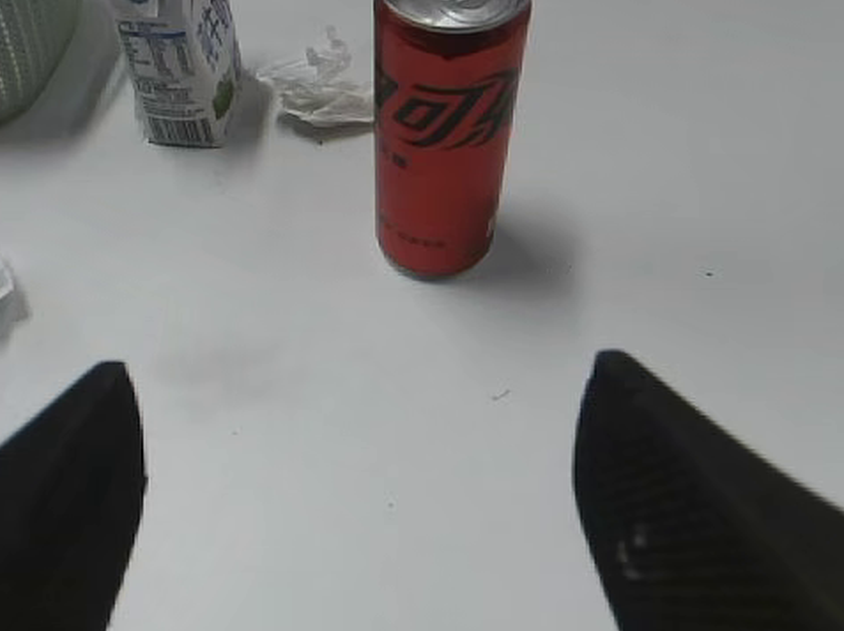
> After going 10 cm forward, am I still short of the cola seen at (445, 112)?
yes
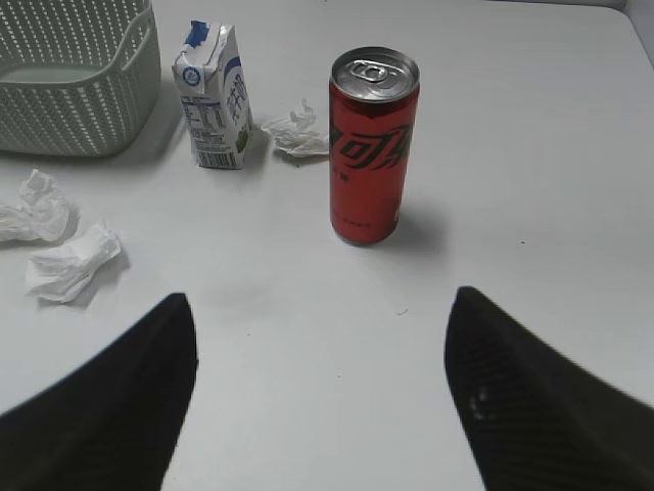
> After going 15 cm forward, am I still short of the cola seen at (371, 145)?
yes
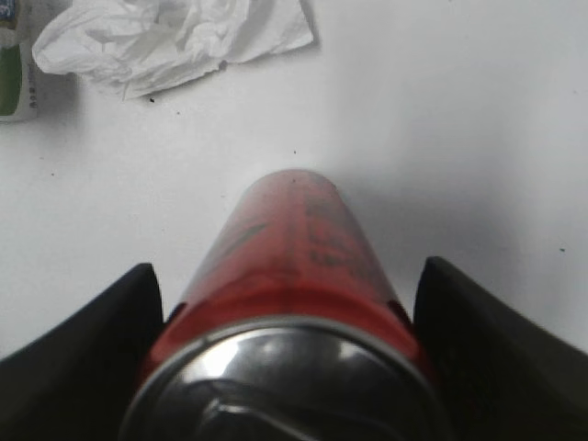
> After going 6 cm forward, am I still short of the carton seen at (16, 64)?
yes
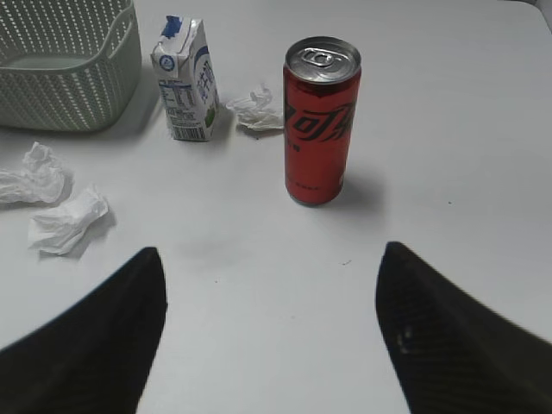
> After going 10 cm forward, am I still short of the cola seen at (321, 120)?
yes
